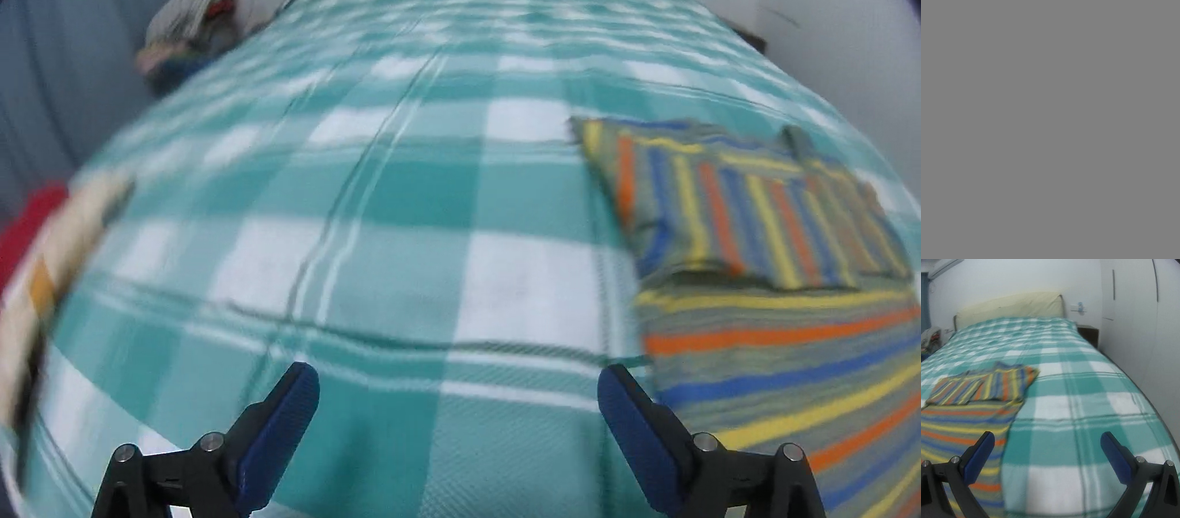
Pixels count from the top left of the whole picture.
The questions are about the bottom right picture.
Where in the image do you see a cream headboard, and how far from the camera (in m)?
[1009, 309], 1.332 m

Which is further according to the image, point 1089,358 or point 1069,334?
point 1069,334

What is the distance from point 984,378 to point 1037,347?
325 mm

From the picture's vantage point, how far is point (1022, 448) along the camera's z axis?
0.614ft

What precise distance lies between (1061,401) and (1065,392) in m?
0.032

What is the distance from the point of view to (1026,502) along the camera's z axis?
0.372 ft

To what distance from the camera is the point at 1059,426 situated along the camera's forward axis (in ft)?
0.739

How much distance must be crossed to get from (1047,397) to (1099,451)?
0.167 meters

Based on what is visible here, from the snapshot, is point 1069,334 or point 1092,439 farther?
point 1069,334

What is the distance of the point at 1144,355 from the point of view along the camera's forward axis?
87.5cm

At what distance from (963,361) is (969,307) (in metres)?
1.455

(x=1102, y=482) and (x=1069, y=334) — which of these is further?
(x=1069, y=334)

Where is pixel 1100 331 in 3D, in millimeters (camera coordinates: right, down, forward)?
(799, -920, 1759)

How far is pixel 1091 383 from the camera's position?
329 millimetres

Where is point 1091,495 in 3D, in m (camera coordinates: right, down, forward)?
(0.058, 0.145, 0.119)

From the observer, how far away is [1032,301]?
133.2 cm

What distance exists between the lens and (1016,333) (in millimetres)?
1084

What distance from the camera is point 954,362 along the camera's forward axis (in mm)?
584

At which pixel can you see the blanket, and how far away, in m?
(1086, 399), 0.283 m

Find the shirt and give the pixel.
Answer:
(964, 419)
